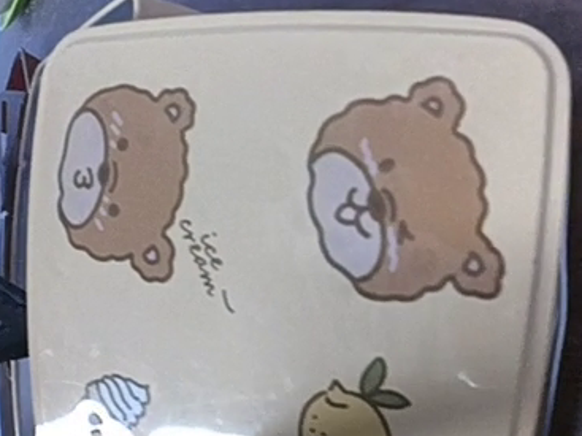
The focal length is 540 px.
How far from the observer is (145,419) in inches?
4.37

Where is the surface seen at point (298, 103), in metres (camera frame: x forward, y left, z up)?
(0.098, -0.001, 0.021)

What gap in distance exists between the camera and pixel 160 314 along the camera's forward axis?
0.108 metres

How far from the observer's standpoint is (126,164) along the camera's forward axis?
0.111m

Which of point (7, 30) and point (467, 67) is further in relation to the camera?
point (7, 30)

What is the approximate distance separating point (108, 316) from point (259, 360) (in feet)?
0.120

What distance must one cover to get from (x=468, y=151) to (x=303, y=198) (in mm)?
31

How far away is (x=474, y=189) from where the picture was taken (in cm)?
8.6

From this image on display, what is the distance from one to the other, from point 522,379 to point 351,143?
0.166ft

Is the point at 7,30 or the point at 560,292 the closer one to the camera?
the point at 560,292

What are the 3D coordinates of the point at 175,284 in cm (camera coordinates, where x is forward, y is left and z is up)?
(10.7, 2.4, -1.3)

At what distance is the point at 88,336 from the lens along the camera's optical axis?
0.115 metres

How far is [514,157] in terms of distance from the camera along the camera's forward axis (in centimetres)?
8.3

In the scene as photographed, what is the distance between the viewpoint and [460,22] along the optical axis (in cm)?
8.8

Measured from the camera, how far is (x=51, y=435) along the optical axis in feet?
0.395

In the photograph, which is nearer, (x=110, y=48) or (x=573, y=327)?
(x=573, y=327)

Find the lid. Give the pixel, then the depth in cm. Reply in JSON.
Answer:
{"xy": [297, 295], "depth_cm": 9.8}

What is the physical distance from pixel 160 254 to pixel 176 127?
0.026 m
